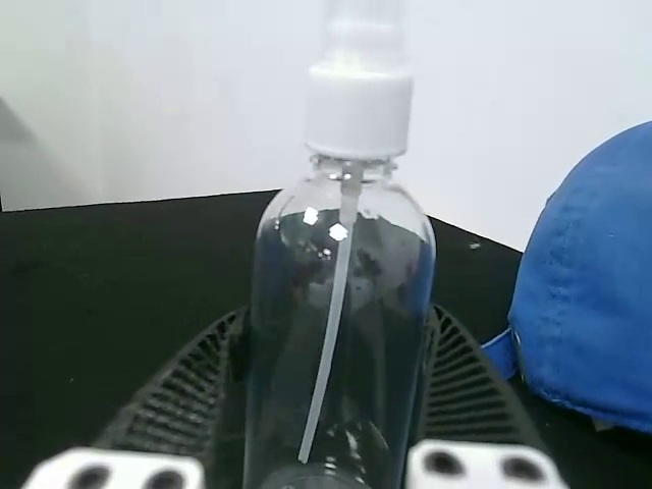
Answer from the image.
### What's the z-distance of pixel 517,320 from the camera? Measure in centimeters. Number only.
19.8

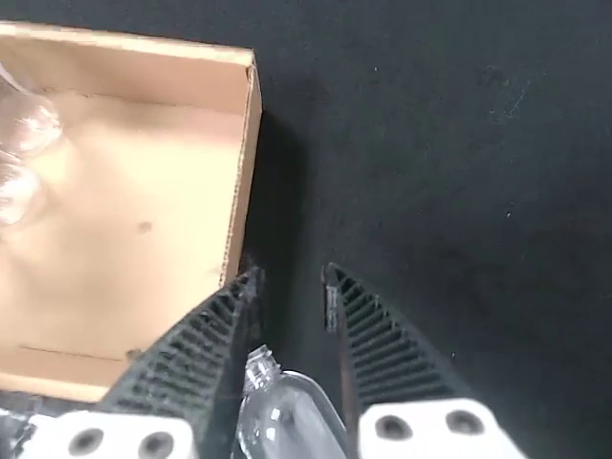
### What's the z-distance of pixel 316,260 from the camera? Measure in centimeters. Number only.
22.0

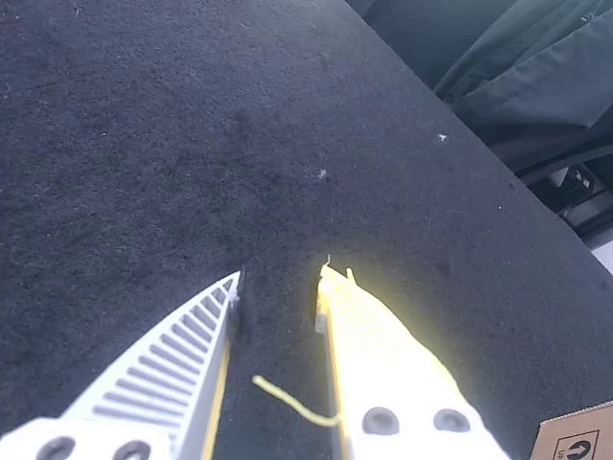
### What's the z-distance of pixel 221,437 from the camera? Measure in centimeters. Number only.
17.1

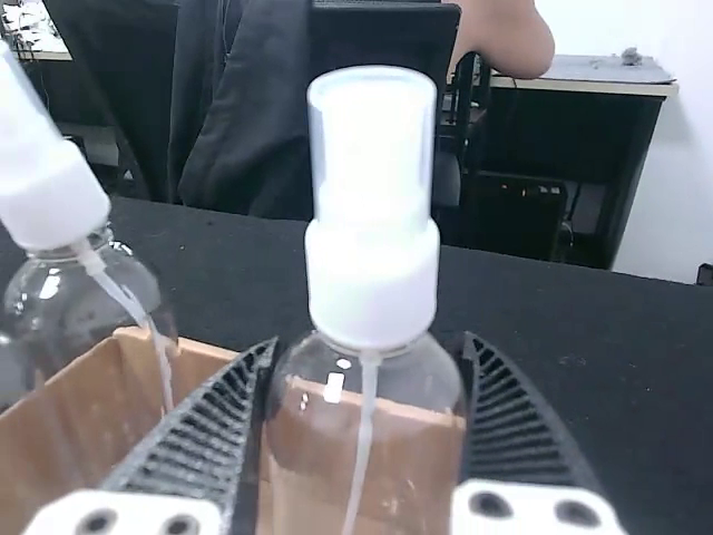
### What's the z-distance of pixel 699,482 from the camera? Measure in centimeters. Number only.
17.4

